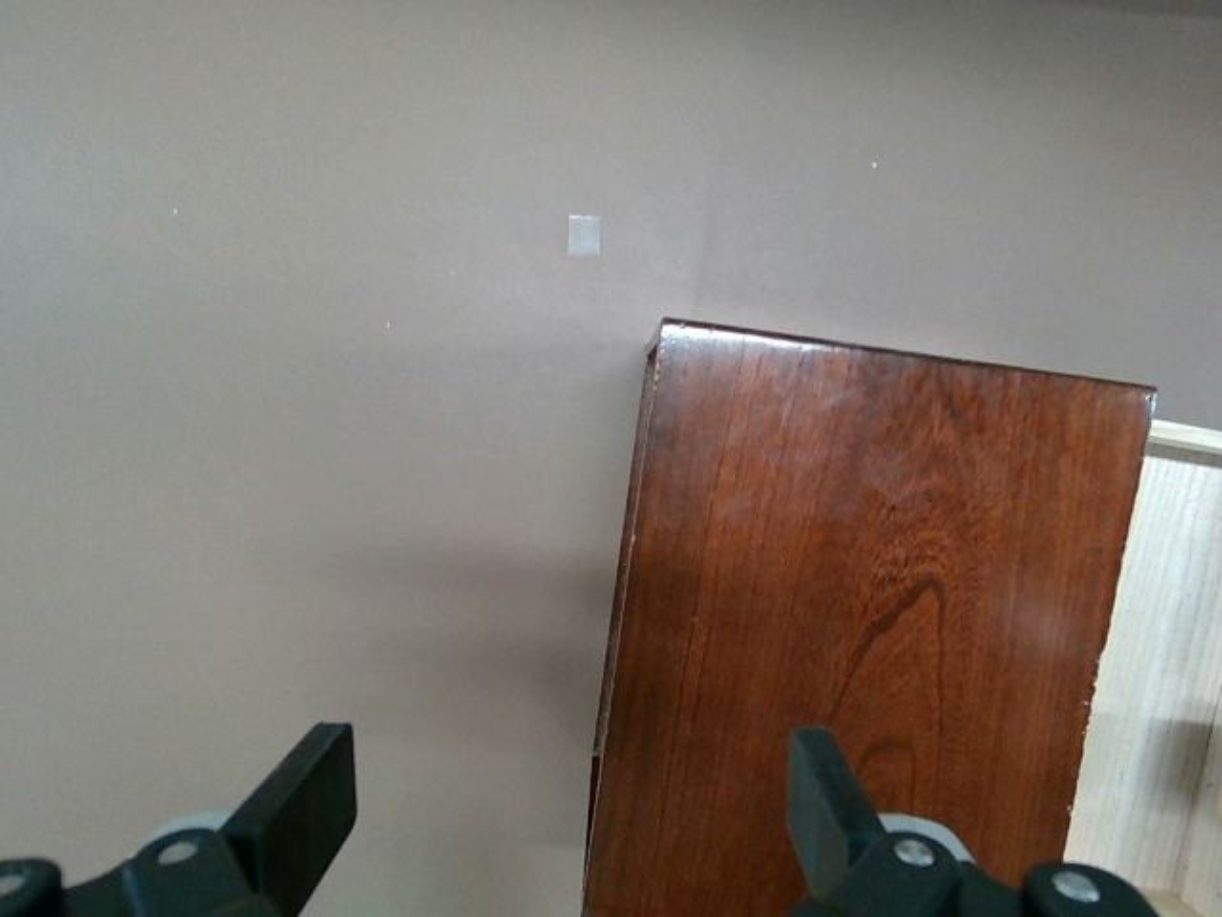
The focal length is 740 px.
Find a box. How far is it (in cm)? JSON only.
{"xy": [860, 612], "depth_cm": 38.5}
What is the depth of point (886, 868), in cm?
10.1
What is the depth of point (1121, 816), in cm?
49.9
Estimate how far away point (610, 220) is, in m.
0.569
